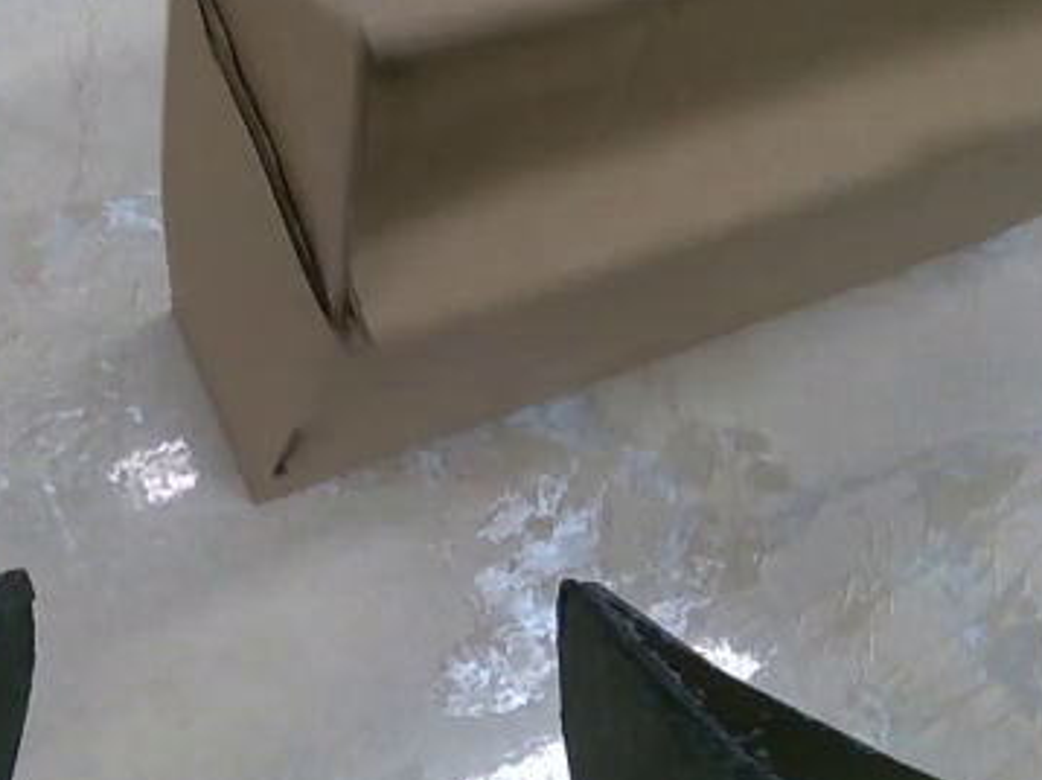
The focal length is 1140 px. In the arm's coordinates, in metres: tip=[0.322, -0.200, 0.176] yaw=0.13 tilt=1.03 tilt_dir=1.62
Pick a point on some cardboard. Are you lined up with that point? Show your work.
Cardboard: at (551, 100)
Where the gripper would land, going straight down: (240, 614)
Offset right in the image ≈ 0.030 m
Offset up in the image ≈ 0.061 m
Image right, in the arm's axes = (cos(yaw), sin(yaw)) = (cos(0.13), sin(0.13)) = (0.992, 0.130)
Image up, in the arm's axes = (-sin(yaw), cos(yaw)) = (-0.130, 0.992)
Move = offset right × image right + offset up × image up = 0.030 × (0.992, 0.130) + 0.061 × (-0.130, 0.992) = (0.022, 0.064) m
Goal = tip + move = (0.322, -0.200) + (0.022, 0.064) = (0.344, -0.136) m
Distance to move = √(0.022² + 0.064²) = 0.068 m
Lined up (within 0.02 m)? 0.068 ≥ 0.02, so no
